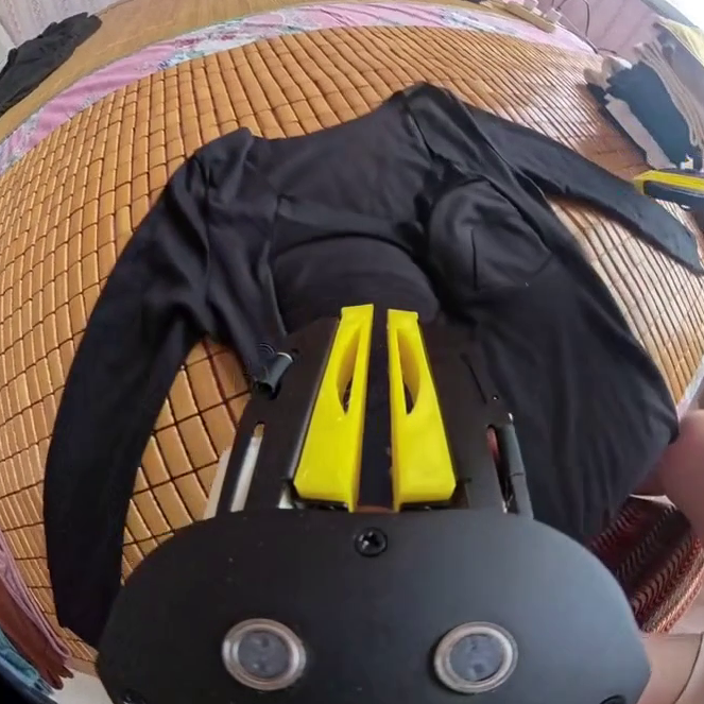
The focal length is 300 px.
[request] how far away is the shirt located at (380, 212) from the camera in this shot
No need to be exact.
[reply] 262 mm.
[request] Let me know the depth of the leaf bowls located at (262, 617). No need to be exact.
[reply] I'd need a view that shows the leaf bowls, and this one doesn't.
